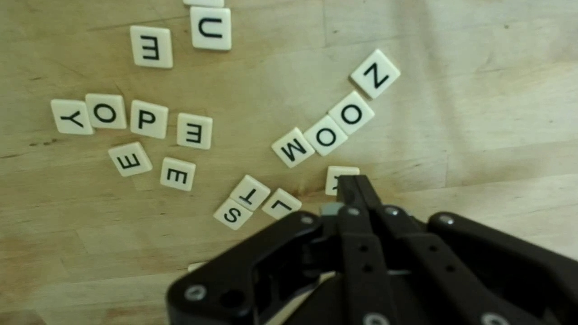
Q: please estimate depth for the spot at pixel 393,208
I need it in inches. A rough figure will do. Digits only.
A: 5
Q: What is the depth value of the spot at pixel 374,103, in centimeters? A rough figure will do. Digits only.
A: 18
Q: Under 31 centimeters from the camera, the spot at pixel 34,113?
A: Yes.
